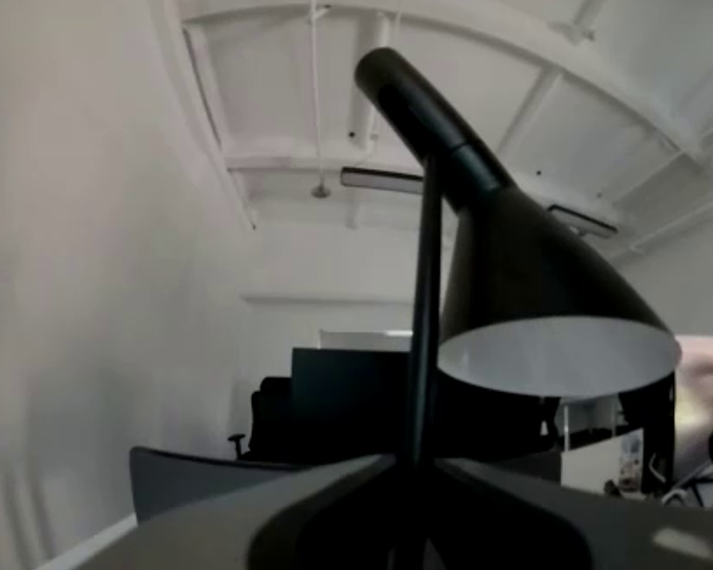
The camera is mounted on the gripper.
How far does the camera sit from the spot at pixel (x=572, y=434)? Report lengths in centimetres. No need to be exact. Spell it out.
two hundred sixty-five centimetres
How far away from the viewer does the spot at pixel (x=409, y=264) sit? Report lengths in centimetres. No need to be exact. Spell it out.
three hundred seventy-two centimetres
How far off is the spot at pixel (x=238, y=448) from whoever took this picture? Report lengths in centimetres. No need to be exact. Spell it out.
one hundred ninety-nine centimetres
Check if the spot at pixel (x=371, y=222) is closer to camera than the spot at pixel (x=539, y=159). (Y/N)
N
